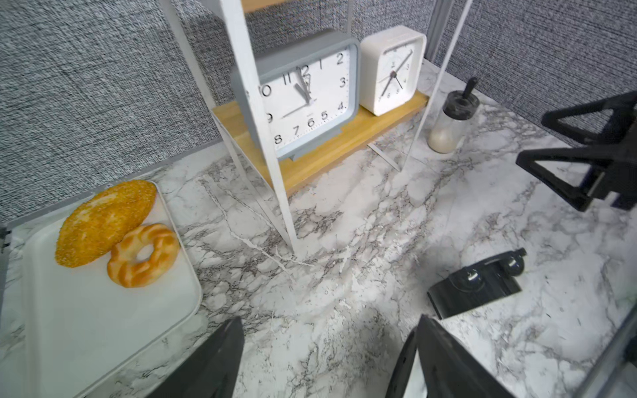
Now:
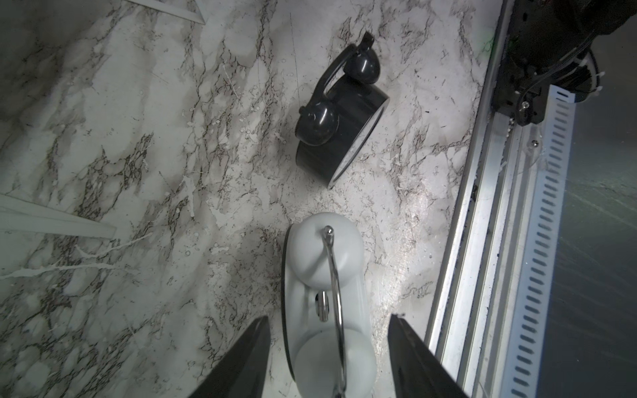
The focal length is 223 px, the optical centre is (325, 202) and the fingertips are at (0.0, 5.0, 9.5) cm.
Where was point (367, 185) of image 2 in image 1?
[471, 338]
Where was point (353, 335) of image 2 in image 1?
out of view
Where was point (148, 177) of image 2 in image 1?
[328, 233]
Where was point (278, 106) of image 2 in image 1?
[424, 240]
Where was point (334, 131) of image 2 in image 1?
[475, 290]
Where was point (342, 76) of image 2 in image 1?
[495, 261]
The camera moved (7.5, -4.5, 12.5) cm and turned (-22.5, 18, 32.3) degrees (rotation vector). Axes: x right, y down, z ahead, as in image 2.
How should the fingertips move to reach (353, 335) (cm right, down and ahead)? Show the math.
Same point in image 1: out of view, so can't triangulate
Depth ≈ 12.4 cm
Right of the camera ≈ 1.5 cm
Down from the camera ≈ 6.9 cm
Offset = (right, down, depth) - fingertips = (1.5, 6.9, 12.4) - (0.0, 5.0, 9.5) = (1.5, 1.9, 2.9) cm
Between the fingers? no
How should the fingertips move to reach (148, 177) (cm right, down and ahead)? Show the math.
Same point in image 1: (328, 233)
Lens distortion: small
With the camera's turn undone = (328, 233) rotated by (22.5, -18, -32.3) degrees = (250, 161)
Parallax in x = 250 - 148 = 102 px
Pixels from centre = 250 - 325 = -75 px
Depth = (focal length * move right - pixels from centre * move ahead) / parallax = (223 * 7.5 - (-75) * 12.5) / 102 = (1672.5 - (-937.5)) / 102 = 2610 / 102 = 25.6 cm
Right of the camera ≈ -20.5 cm
Down from the camera ≈ -2.7 cm
Offset = (right, down, depth) - fingertips = (-20.5, -2.7, 25.6) - (0.0, 5.0, 9.5) = (-20.5, -7.7, 16.1) cm
Between the fingers? no
